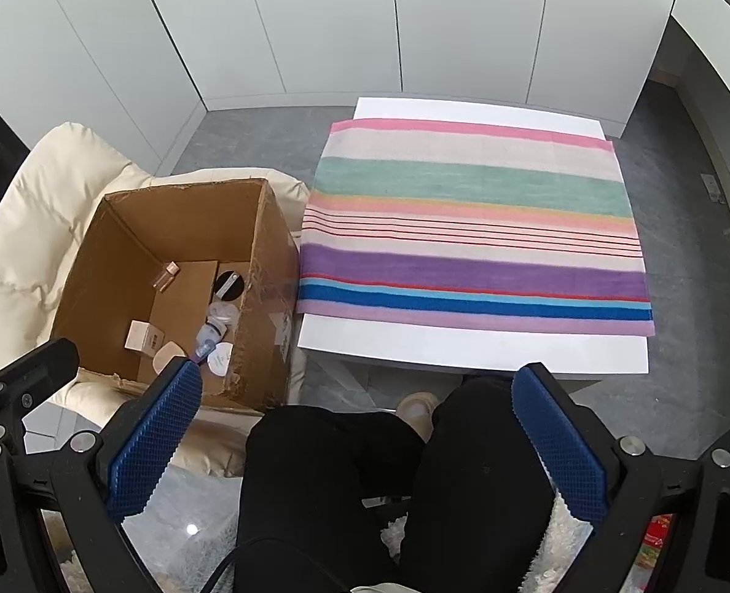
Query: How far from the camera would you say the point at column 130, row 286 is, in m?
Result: About 0.573 metres.
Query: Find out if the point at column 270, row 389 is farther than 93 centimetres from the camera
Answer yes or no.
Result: No.
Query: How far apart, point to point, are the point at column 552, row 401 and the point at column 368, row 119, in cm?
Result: About 72.7 centimetres.
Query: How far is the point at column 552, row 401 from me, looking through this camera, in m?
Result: About 0.093 metres.
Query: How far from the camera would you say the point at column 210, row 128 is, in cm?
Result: About 143.0 centimetres.
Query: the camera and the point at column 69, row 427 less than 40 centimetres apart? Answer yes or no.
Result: No.
